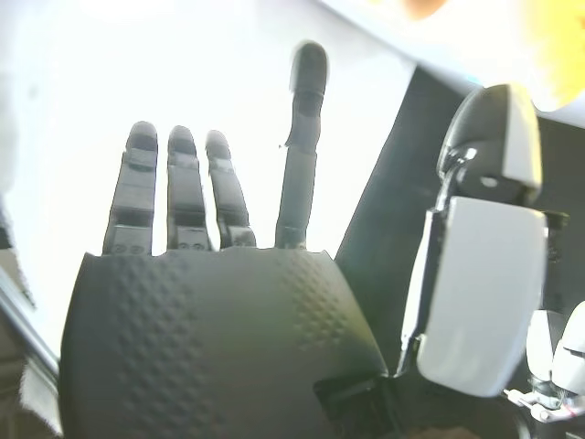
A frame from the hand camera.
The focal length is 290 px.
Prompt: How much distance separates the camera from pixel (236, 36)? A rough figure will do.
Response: Approximately 13 in

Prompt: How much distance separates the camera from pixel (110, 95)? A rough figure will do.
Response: Approximately 11 in

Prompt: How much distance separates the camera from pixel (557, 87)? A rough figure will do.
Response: Approximately 11 in

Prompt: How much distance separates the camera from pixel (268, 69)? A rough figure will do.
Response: Approximately 14 in

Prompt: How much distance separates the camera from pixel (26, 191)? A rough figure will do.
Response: Approximately 11 in

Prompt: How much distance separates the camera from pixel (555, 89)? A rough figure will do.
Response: Approximately 11 in

